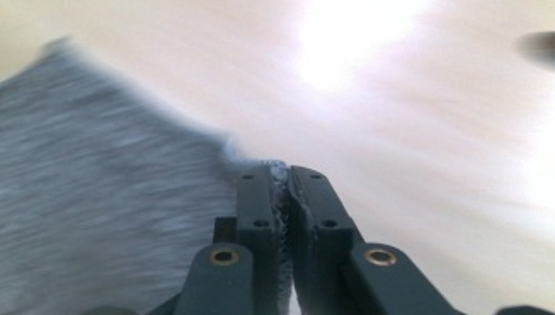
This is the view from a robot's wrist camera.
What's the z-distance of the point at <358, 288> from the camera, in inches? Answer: 2.6 in
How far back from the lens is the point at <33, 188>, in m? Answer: 0.191 m
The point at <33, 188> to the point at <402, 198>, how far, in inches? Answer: 7.7 in
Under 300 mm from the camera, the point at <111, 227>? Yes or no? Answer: yes
